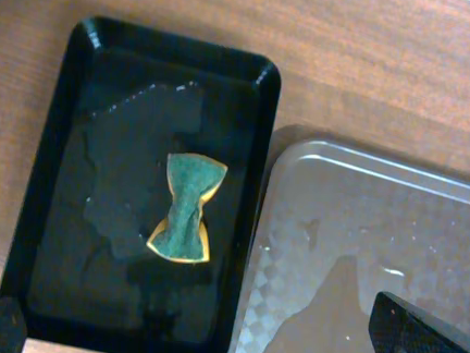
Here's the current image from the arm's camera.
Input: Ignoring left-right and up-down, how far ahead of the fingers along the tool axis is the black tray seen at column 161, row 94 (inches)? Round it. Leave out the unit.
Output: 11
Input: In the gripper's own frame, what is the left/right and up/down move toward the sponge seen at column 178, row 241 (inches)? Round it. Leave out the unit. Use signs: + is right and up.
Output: (-1, -4)
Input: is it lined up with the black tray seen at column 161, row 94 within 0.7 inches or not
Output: no
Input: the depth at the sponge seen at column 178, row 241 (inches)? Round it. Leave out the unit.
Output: 12
